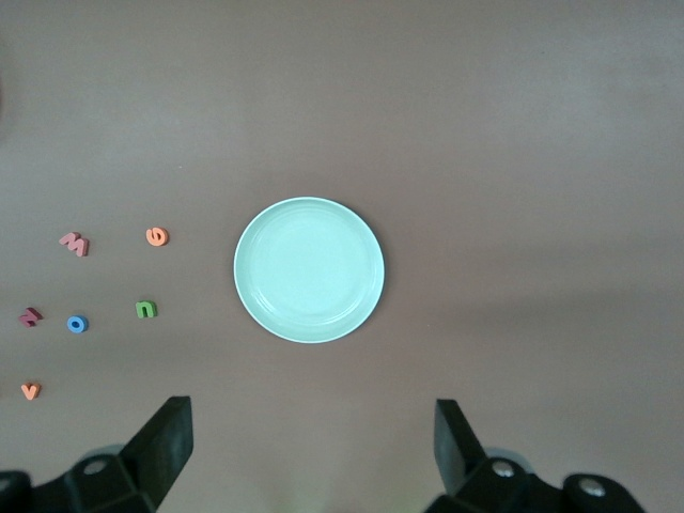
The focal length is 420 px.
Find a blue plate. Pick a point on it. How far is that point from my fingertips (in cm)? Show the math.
Where the fingertips would meet: pixel (317, 408), depth ≈ 16.4 cm
Blue plate: pixel (310, 266), depth ≈ 56.1 cm
Forward = object depth - fingertip depth = 56.1 - 16.4 = 39.7 cm
Right of the fingertips ≈ -3.5 cm
Down from the fingertips ≈ -4.8 cm
Total distance = sqrt(forward^2 + right^2 + down^2) = sqrt(39.7^2 + (-3.5)^2 + (-4.8)^2) = 40.1 cm
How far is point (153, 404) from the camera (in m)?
0.622
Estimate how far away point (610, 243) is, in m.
0.540
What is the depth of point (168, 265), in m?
0.575
